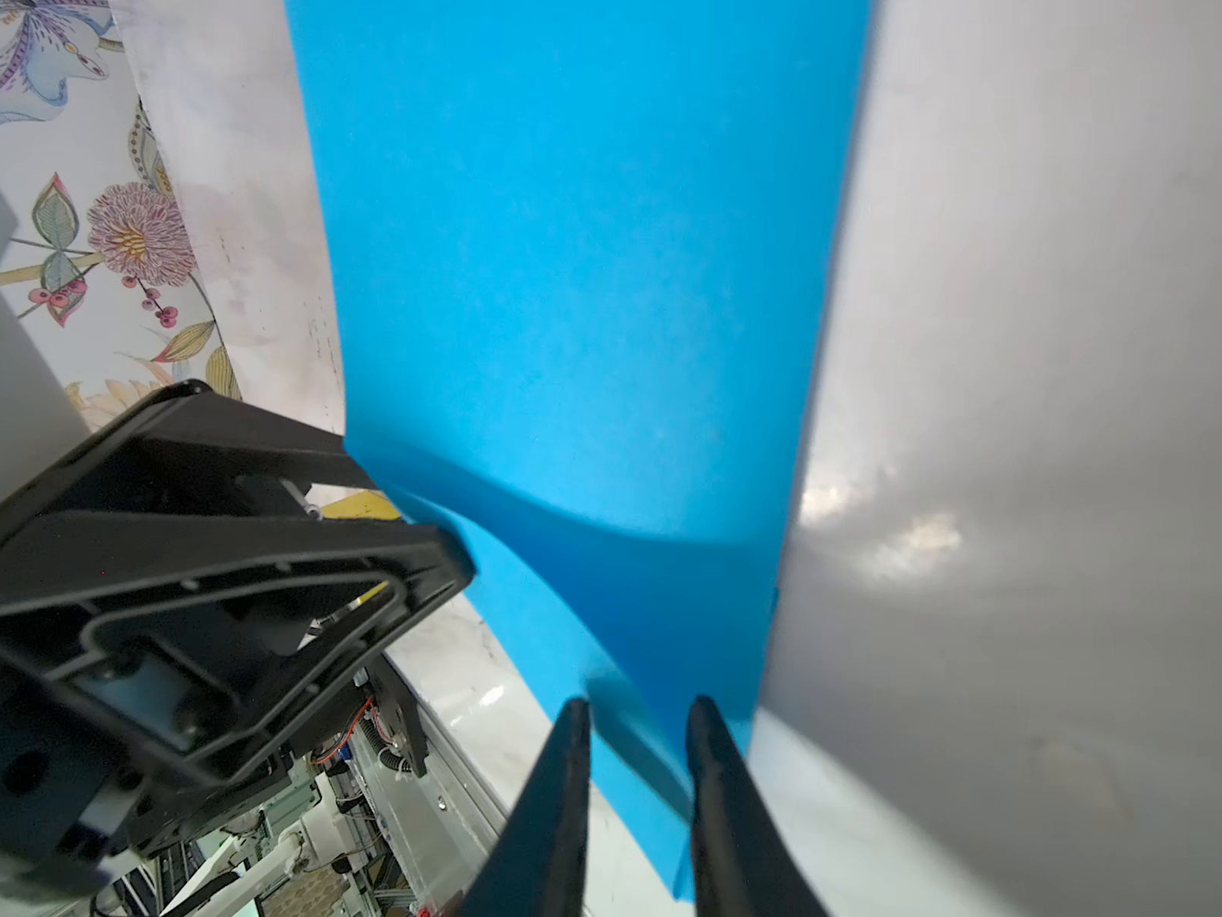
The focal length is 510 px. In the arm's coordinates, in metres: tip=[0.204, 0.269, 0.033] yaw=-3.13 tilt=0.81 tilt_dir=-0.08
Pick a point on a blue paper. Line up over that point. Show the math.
Blue paper: pixel (583, 166)
Going straight down, the gripper lands at: (664, 694)
Offset right in the image: about -0.008 m
Offset up in the image: about 0.087 m
Image right, in the arm's axes = (cos(yaw), sin(yaw)) = (cos(-3.13), sin(-3.13)) = (-1.000, -0.012)
Image up, in the arm's axes = (-sin(yaw), cos(yaw)) = (0.012, -1.000)
Move = offset right * image right + offset up * image up = -0.008 * (-1.000, -0.012) + 0.087 * (0.012, -1.000) = (0.009, -0.087) m
Target = tip + move = (0.204, 0.269) + (0.009, -0.087) = (0.213, 0.182) m
Length of the move = sqrt(0.009^2 + (-0.087)^2) = 0.087 m
Lined up already (within 0.02 m)? 0.087 >= 0.02, so no
